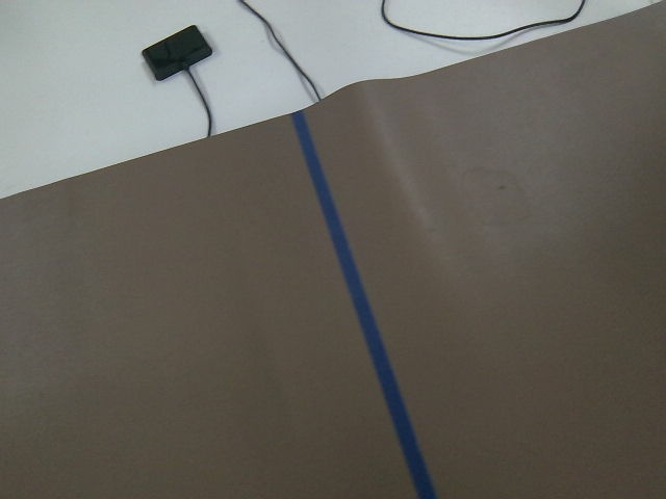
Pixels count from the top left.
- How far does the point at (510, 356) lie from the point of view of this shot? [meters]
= 0.292
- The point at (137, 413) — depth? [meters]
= 0.300
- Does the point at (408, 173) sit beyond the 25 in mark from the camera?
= No
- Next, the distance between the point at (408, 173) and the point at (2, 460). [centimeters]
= 32.4
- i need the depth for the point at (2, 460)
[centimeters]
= 29.7
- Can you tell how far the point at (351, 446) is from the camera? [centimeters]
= 28.1
